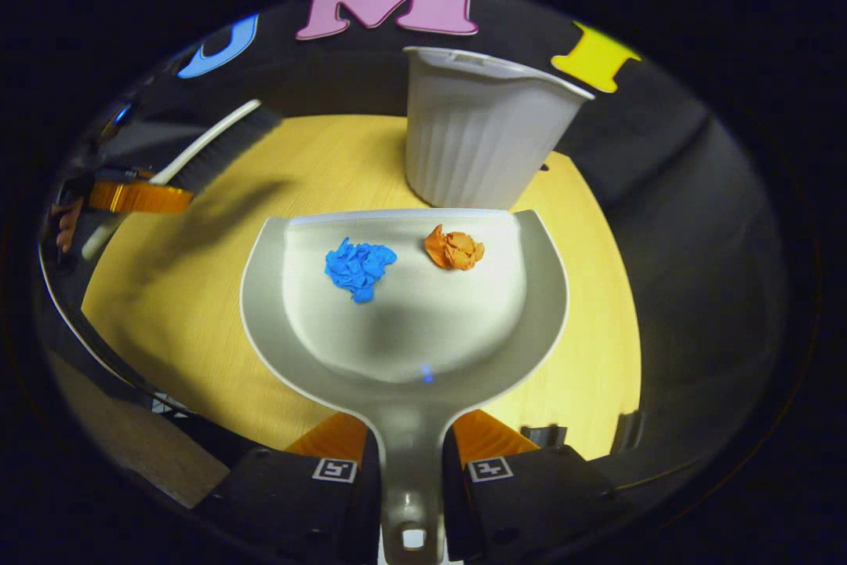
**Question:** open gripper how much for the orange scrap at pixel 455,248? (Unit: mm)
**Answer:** approximately 41 mm

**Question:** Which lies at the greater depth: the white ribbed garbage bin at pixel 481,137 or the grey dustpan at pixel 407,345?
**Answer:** the white ribbed garbage bin

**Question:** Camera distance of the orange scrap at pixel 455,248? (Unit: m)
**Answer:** approximately 0.171 m

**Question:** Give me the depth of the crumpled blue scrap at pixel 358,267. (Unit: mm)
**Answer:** approximately 177 mm

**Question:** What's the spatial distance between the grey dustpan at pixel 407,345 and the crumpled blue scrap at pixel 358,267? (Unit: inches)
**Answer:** approximately 2.8 in

